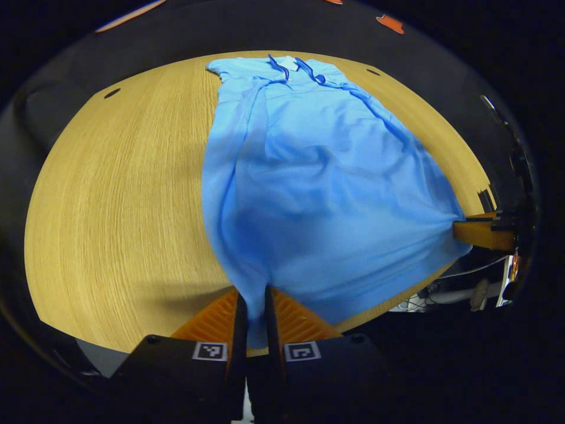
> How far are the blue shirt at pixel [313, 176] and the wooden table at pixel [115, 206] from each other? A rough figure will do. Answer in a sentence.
Taking depth into account, the blue shirt at pixel [313, 176] and the wooden table at pixel [115, 206] are 222 mm apart.
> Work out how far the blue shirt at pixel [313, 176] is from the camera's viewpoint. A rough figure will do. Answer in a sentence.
The depth at the blue shirt at pixel [313, 176] is 177 mm.
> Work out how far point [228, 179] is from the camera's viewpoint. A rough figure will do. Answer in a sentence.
The depth of point [228, 179] is 167 mm.
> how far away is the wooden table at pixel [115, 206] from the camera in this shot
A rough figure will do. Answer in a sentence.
The range from the camera to the wooden table at pixel [115, 206] is 150 mm.
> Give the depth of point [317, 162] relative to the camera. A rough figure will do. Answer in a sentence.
Measured from the camera, point [317, 162] is 189 mm away.
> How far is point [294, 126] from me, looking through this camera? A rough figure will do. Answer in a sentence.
The picture puts point [294, 126] at a depth of 215 mm.
